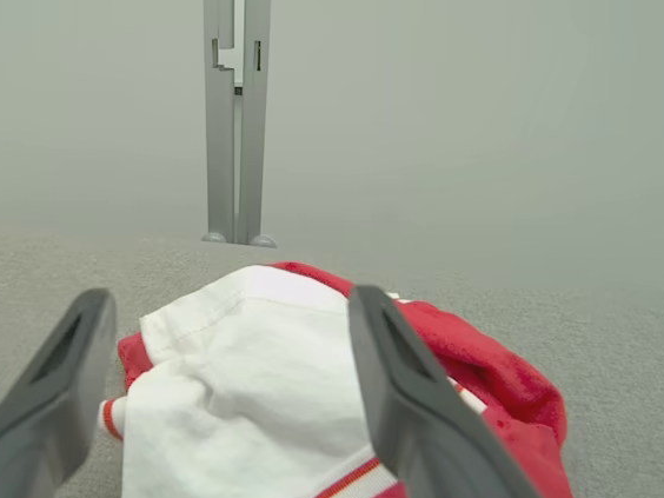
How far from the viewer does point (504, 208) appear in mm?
788

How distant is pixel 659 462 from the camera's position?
311 millimetres

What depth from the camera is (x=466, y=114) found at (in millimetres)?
741

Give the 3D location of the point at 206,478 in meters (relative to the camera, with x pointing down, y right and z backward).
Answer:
(0.082, -0.044, -0.202)

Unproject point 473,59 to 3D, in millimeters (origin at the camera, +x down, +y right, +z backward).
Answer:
(-217, 158, -716)

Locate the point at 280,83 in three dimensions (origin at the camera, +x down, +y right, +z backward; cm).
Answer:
(-20.8, -6.4, -73.5)

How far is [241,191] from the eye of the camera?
0.797m

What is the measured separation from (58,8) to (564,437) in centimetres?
72.7

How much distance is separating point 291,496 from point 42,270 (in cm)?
29.6

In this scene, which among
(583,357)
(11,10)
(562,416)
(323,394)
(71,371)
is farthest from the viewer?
(11,10)

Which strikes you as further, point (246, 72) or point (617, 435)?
point (246, 72)

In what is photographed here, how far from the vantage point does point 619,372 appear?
37.7 centimetres

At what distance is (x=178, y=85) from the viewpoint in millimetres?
737

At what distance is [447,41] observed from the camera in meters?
0.709

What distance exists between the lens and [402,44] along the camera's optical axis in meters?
0.711

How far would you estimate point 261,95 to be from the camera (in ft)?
2.434

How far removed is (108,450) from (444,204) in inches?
23.71

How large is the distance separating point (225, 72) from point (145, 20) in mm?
119

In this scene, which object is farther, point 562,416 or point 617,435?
point 617,435

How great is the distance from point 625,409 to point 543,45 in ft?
1.584

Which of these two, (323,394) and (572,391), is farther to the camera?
(572,391)

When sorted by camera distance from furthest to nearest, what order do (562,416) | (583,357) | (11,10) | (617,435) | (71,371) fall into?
(11,10)
(583,357)
(617,435)
(562,416)
(71,371)

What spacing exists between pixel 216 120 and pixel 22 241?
357 mm
